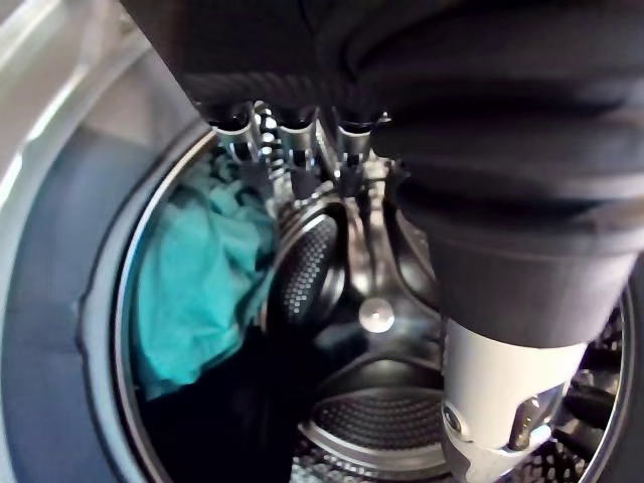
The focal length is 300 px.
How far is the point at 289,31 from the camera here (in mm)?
67

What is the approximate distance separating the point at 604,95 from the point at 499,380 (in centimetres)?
6.5

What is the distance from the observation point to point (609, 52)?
0.143 ft

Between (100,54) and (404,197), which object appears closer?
(404,197)

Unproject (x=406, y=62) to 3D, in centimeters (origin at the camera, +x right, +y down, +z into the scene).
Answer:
(1.4, -3.5, 5.6)

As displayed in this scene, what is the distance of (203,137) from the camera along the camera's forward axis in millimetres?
233

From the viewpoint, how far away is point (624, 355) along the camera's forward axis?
0.251 m

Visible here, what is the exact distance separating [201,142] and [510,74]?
0.231m

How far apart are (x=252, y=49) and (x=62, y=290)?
0.179 metres

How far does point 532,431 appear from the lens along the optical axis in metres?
0.086

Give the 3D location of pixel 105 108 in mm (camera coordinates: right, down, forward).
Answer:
(-120, -76, 163)

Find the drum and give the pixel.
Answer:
[372, 412]

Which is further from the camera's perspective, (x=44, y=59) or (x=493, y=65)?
(x=44, y=59)

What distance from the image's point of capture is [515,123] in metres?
0.050

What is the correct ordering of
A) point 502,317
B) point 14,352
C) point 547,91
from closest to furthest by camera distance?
point 547,91, point 502,317, point 14,352

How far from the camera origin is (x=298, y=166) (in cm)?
16.5

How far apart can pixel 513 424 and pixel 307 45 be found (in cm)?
11.2

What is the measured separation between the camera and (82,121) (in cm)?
15.8
